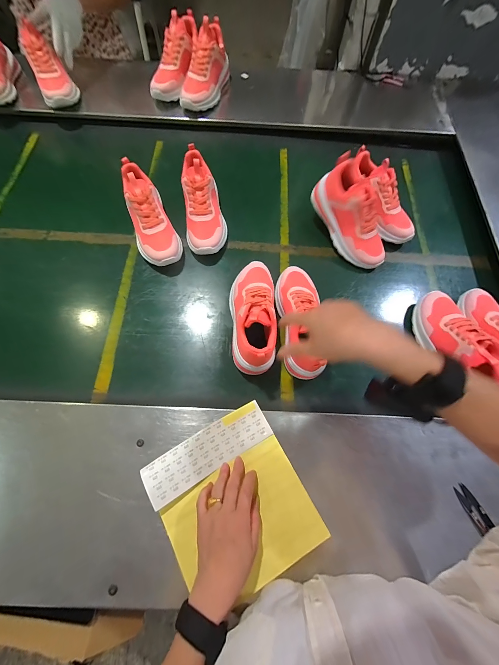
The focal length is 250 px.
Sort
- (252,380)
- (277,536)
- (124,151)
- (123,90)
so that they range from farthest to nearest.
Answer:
(124,151) → (123,90) → (252,380) → (277,536)

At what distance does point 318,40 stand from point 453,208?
36.75 inches

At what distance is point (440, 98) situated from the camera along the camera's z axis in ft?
2.41

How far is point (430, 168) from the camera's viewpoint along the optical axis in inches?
28.05

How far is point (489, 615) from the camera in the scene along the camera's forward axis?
211 millimetres

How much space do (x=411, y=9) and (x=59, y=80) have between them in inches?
36.30

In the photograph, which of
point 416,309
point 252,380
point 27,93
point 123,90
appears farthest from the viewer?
point 123,90

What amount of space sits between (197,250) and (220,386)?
294mm

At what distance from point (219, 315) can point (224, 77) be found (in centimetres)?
71.1

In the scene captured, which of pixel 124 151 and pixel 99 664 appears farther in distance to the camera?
pixel 124 151

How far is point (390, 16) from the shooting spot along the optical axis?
2.199ft

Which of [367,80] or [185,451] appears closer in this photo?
[185,451]

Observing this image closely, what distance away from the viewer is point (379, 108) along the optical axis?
2.801ft

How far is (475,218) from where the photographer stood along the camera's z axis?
0.62 metres

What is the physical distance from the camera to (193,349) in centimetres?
51.0

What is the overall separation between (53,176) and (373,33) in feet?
3.61

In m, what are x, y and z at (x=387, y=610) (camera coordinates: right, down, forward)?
(0.116, 0.232, 0.213)

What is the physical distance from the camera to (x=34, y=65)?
25.20 inches

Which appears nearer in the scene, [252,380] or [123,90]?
[252,380]

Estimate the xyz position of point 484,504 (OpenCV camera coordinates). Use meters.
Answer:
(0.366, 0.267, 0.397)

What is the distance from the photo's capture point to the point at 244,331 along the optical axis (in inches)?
17.35

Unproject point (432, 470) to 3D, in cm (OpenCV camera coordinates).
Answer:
(30.1, 22.7, 41.9)

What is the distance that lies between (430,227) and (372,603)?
740 mm
